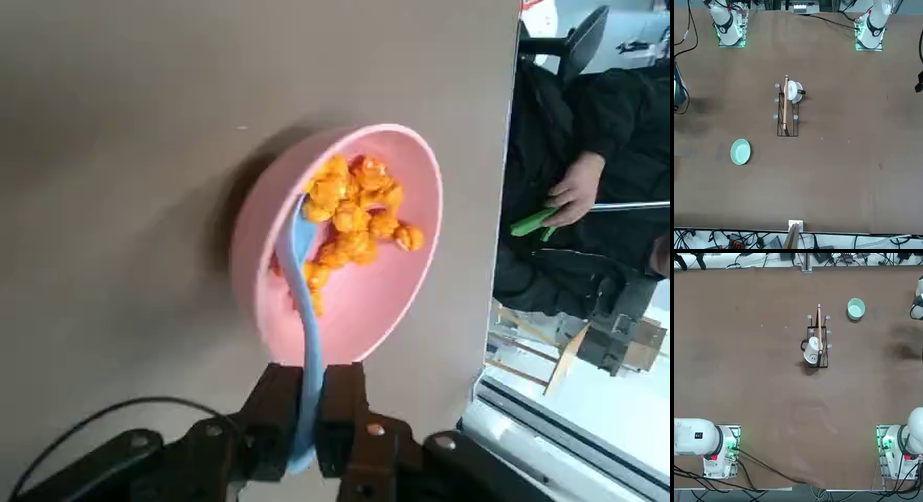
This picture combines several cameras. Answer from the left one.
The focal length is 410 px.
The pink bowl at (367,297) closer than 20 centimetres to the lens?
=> No.
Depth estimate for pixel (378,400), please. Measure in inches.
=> Pixel (378,400) sits about 17.0 inches away.
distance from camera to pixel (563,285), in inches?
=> Somewhere near 38.7 inches.
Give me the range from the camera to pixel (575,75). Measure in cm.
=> I'd say 80.6 centimetres.
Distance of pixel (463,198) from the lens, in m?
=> Somewhere near 0.411 metres.
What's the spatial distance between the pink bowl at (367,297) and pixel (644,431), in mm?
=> Estimated: 3894 millimetres.
